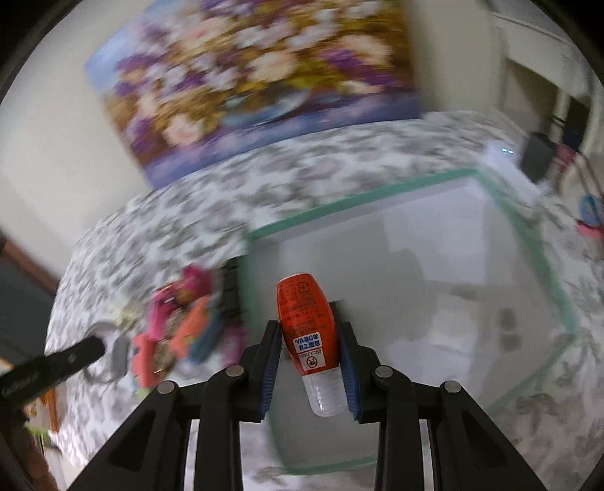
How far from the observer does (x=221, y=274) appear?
0.235 m

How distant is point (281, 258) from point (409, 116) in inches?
14.10

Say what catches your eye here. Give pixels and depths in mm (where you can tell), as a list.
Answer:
- teal-rimmed tray (529, 242)
- orange bottle (307, 317): 115 mm

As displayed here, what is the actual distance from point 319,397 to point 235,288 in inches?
5.65

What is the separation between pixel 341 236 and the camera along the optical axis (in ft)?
0.800

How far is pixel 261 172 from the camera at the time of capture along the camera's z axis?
0.343m

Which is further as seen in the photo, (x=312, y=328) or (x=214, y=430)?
(x=312, y=328)

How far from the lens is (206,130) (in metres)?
0.355

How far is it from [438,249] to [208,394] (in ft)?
0.751

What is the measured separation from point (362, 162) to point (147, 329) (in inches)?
14.87

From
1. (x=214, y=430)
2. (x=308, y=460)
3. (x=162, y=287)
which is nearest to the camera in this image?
(x=214, y=430)

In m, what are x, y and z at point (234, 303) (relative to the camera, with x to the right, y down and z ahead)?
(-0.067, 0.035, 0.210)

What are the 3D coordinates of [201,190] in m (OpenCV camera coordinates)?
(-0.187, -0.136, 0.370)

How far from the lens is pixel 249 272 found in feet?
0.728

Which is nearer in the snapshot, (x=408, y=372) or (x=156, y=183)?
(x=408, y=372)

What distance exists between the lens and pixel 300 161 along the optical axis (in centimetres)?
33.3

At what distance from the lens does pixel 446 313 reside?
0.500ft

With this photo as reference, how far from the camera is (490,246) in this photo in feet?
0.629
